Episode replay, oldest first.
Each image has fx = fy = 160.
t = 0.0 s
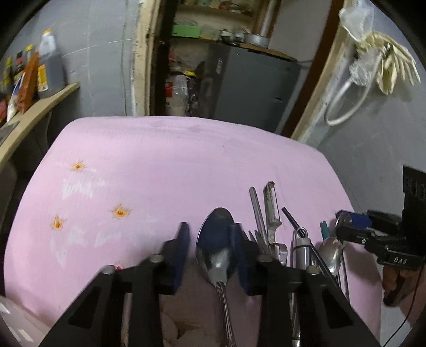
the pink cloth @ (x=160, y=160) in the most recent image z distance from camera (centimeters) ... 15.9
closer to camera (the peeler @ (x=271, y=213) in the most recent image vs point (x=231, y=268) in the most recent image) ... point (x=231, y=268) in the most recent image
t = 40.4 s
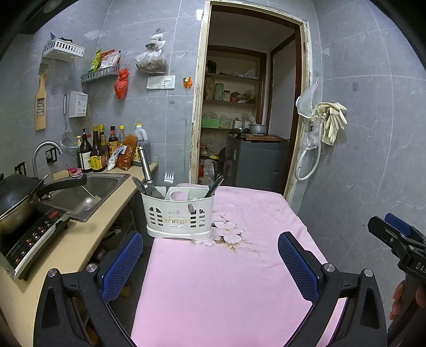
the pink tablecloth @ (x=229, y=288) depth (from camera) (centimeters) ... 29.5
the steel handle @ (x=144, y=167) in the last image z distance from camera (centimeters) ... 40.0
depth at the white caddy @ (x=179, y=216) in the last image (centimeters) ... 39.0
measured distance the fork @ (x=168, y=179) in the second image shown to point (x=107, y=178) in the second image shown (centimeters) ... 52.5
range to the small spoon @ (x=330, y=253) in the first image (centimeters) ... 11.8
